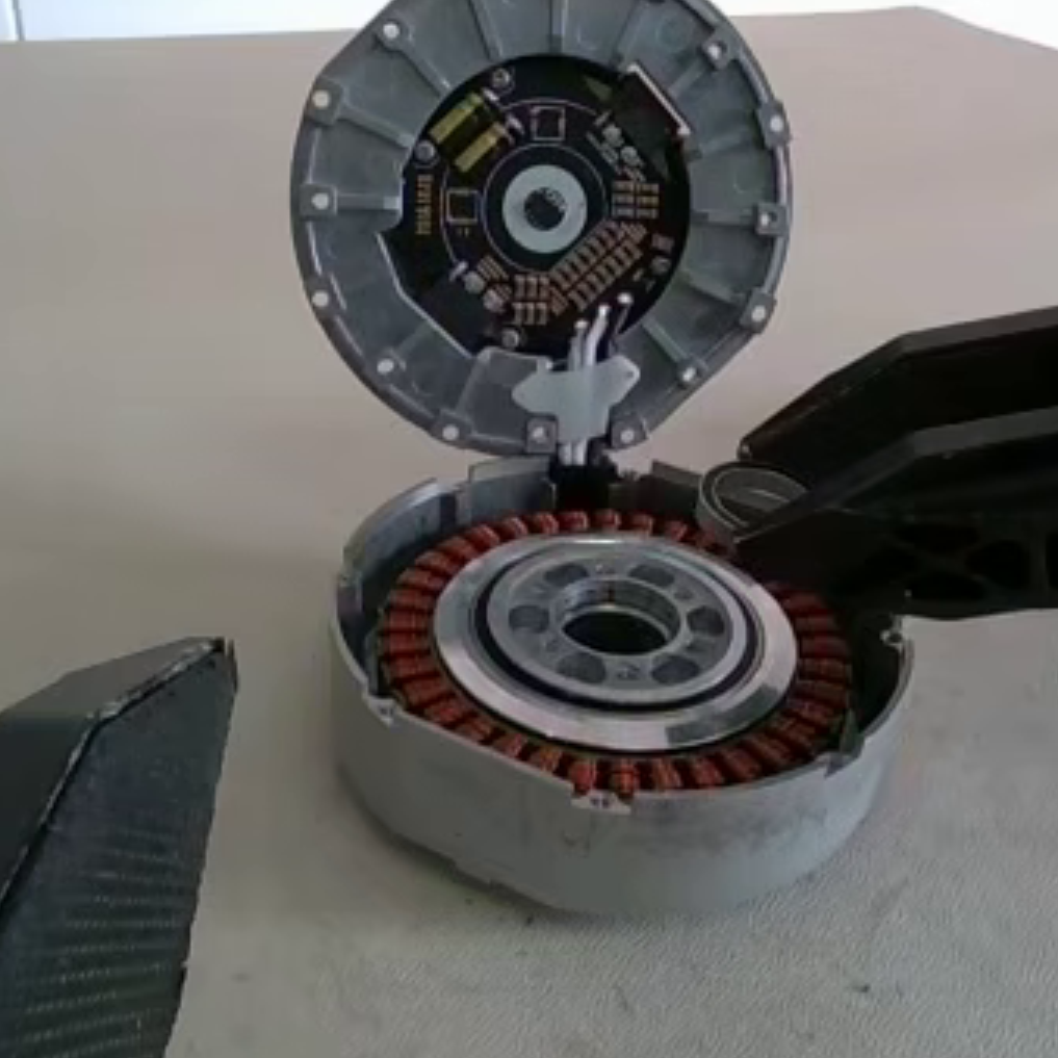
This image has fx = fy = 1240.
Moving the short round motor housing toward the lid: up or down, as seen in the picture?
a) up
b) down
a)
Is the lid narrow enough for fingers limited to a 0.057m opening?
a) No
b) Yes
a)
